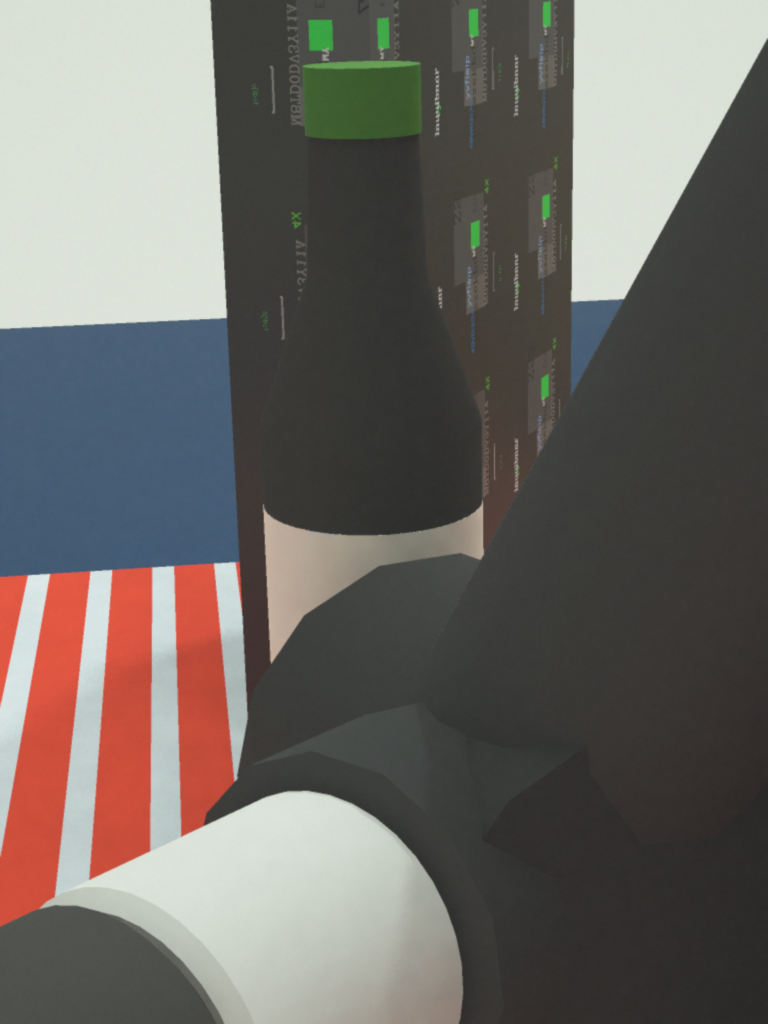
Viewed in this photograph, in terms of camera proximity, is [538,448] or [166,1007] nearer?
[166,1007]

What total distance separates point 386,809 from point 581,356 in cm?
421.3

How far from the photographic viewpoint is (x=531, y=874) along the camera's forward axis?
0.331 m

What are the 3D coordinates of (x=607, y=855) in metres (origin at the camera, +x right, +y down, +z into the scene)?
(0.044, 0.067, 0.339)

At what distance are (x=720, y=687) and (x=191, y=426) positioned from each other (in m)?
3.632

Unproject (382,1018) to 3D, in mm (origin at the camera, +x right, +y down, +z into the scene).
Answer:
(0, 88, 300)

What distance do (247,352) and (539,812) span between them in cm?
26.3

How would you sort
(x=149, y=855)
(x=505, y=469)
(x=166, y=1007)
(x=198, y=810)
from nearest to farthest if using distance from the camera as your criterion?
(x=166, y=1007) → (x=149, y=855) → (x=198, y=810) → (x=505, y=469)

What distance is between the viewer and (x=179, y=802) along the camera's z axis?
1.823 feet

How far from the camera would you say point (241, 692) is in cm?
63.7

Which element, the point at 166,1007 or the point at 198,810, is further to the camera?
the point at 198,810

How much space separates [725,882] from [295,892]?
0.102m

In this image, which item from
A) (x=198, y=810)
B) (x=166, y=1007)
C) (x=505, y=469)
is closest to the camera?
(x=166, y=1007)

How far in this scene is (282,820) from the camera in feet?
1.047

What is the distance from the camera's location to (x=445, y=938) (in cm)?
31.7

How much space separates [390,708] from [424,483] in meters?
0.089

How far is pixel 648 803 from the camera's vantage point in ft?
1.099

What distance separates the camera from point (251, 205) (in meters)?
0.542

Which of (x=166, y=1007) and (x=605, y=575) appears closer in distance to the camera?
(x=166, y=1007)

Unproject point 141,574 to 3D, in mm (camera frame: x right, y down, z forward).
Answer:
(-107, 28, 762)

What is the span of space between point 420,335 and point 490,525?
207mm

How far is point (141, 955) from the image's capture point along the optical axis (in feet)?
0.895

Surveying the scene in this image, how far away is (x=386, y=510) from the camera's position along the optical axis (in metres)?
0.444
